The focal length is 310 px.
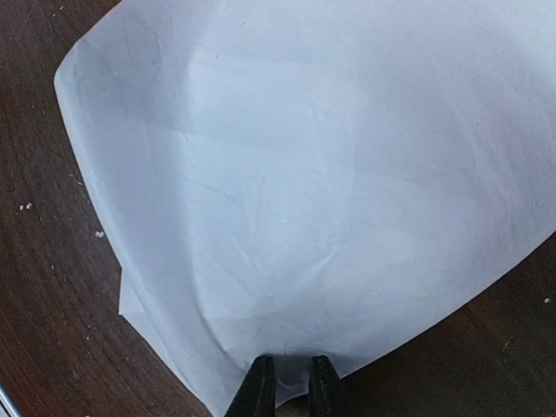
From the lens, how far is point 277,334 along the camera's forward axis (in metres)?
0.098

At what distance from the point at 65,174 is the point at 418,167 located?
14.0 cm

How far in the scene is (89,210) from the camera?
110 millimetres

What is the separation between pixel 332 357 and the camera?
0.095 m

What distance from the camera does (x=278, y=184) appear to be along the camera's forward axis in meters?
0.100

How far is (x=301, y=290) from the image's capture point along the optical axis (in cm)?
9.7

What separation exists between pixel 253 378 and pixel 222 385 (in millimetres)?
29

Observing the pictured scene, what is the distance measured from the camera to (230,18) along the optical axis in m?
0.103

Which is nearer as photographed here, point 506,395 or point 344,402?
point 344,402

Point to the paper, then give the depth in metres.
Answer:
(309, 170), 0.099 metres

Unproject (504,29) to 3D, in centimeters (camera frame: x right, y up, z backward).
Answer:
(9.1, 7.2, -8.5)

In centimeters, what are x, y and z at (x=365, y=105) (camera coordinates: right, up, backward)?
(2.9, 3.5, -9.7)

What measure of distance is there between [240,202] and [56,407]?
0.515ft

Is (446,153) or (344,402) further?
(446,153)

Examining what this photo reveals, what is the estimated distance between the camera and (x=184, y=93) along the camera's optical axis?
10.5 centimetres

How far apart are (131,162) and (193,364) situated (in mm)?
79

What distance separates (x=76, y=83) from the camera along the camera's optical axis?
0.372ft
